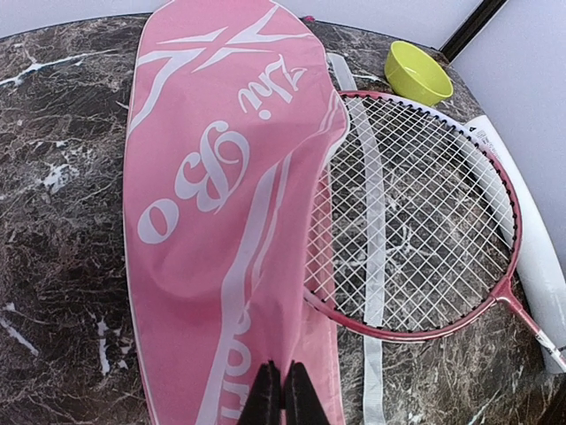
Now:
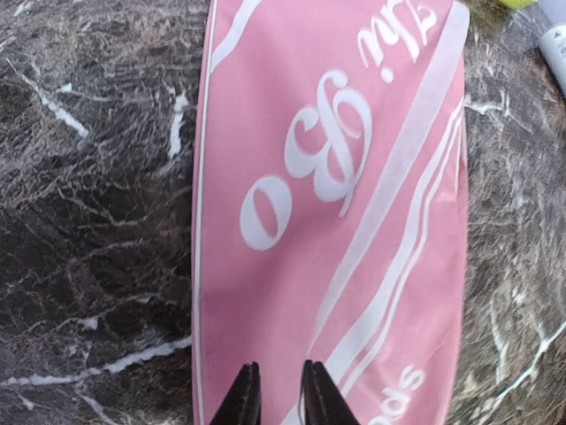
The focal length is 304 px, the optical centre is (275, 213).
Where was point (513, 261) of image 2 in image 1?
[407, 392]
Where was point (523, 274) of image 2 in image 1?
[419, 398]
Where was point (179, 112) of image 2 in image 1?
[103, 337]
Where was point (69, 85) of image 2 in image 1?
[12, 304]
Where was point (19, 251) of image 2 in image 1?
out of view
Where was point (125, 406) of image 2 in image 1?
out of view
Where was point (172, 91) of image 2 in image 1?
[94, 317]
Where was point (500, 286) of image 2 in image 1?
[393, 416]
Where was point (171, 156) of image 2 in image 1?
[104, 374]
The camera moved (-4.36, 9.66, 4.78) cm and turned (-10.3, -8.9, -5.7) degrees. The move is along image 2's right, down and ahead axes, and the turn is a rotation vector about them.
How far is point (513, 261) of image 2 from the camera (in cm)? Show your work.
Match in image 1: (407, 392)
Lens distortion: too large to triangulate
Estimated depth ≈ 18.3 cm
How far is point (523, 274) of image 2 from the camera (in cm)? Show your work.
Match in image 1: (419, 398)
Lens distortion: too large to triangulate
Estimated depth ≈ 18.3 cm
